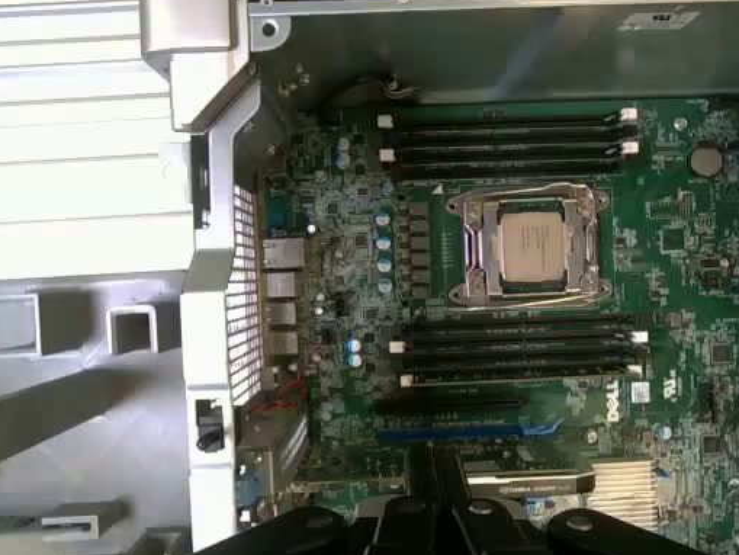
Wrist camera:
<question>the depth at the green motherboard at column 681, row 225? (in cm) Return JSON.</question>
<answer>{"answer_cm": 35.1}</answer>
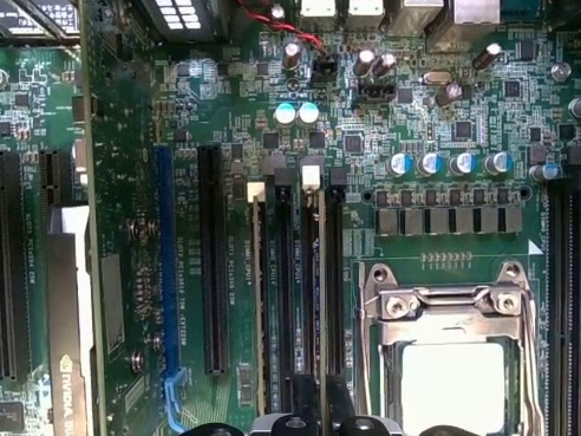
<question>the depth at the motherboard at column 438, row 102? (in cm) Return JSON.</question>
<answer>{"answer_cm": 19.4}</answer>
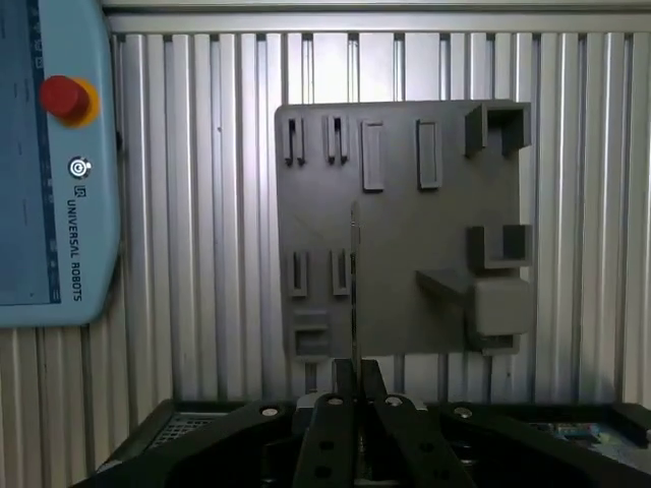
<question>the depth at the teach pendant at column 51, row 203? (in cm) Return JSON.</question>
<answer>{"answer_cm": 30.9}</answer>
